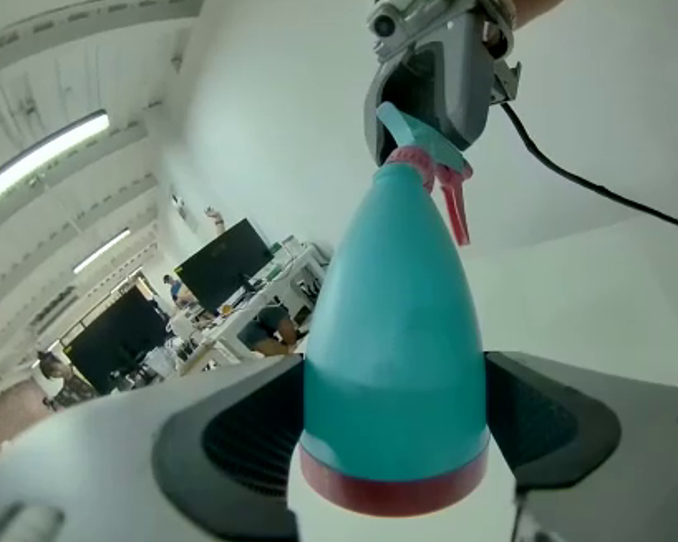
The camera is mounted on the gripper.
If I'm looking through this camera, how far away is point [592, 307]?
0.222 metres or so.
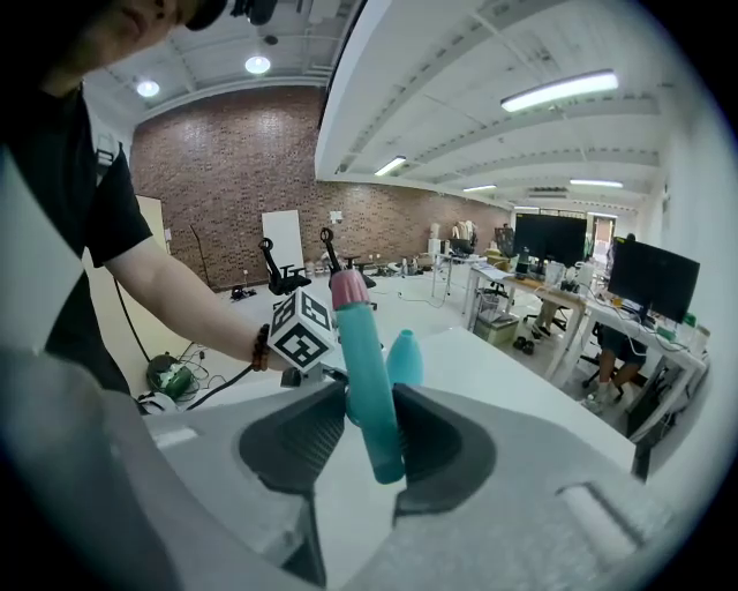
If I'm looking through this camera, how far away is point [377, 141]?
2.593 metres or so.
